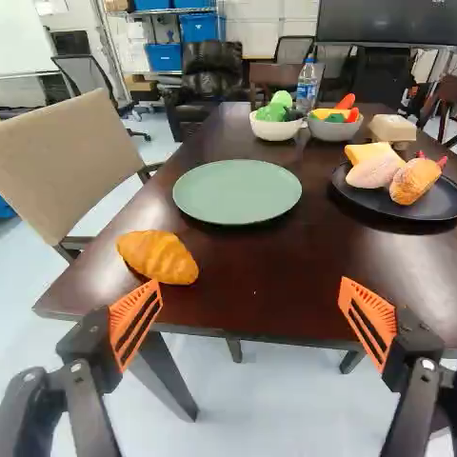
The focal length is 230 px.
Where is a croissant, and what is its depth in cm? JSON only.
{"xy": [155, 252], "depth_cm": 28.8}
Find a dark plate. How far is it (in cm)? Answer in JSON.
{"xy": [445, 202], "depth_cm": 43.4}
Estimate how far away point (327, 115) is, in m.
0.69
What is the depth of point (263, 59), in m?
3.48
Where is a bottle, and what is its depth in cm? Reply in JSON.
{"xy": [307, 80], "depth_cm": 73.2}
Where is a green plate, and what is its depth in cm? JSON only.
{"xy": [228, 192], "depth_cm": 46.3}
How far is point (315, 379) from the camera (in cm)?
82.1
